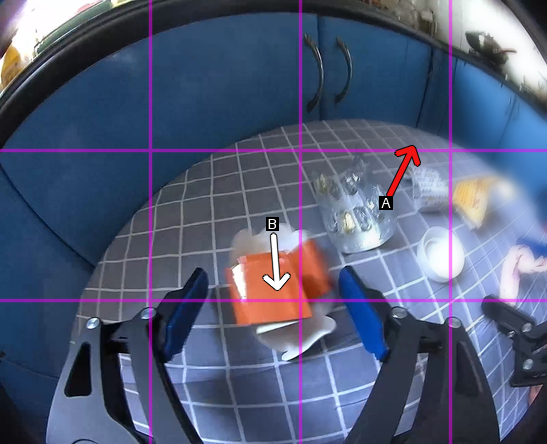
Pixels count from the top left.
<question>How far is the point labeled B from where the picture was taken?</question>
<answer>8.9 cm.</answer>
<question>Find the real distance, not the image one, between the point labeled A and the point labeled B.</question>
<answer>22.2 cm.</answer>
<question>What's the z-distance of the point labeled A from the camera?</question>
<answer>19.5 cm.</answer>
